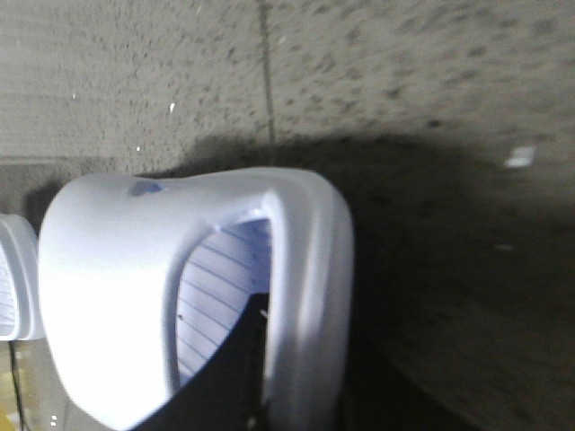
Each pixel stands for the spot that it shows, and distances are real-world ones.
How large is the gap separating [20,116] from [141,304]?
384mm

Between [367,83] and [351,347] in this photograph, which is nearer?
[351,347]

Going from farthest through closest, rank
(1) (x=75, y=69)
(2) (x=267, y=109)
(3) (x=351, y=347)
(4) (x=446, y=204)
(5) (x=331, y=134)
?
(1) (x=75, y=69) → (2) (x=267, y=109) → (5) (x=331, y=134) → (4) (x=446, y=204) → (3) (x=351, y=347)

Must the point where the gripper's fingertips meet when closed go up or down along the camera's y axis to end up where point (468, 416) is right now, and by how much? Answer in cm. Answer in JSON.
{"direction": "down", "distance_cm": 2.0}

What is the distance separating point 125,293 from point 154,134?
0.115 meters

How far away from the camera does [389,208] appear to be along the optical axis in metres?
0.123

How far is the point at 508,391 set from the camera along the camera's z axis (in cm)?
10.3

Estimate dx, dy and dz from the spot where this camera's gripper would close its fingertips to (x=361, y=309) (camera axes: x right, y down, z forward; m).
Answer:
(0.020, -0.001, 0.016)

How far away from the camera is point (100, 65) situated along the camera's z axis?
270 mm

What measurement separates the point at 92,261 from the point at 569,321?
0.132 metres

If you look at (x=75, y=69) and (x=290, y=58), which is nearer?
(x=290, y=58)

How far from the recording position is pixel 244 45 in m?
0.165

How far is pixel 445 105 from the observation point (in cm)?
10.9

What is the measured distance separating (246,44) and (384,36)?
2.44 inches

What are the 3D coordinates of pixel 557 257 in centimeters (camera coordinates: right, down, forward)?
(5.7, 1.1, 9.3)

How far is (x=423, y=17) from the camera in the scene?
0.111 metres

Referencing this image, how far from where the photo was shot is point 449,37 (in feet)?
0.351

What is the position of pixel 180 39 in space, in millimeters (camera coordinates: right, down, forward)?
(-47, -74, 199)

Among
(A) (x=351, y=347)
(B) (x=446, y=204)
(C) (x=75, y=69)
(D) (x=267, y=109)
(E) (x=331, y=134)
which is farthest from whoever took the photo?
(C) (x=75, y=69)

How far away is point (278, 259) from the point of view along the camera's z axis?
84 mm

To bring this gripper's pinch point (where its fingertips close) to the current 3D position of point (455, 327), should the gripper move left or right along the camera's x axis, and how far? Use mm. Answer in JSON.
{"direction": "right", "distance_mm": 40}

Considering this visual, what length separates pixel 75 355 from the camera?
153 millimetres

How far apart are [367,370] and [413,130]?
0.065 meters

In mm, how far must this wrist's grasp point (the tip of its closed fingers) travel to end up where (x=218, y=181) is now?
44

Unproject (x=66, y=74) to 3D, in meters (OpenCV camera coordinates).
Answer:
(-0.156, -0.093, 0.318)

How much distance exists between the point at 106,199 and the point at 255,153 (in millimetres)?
56
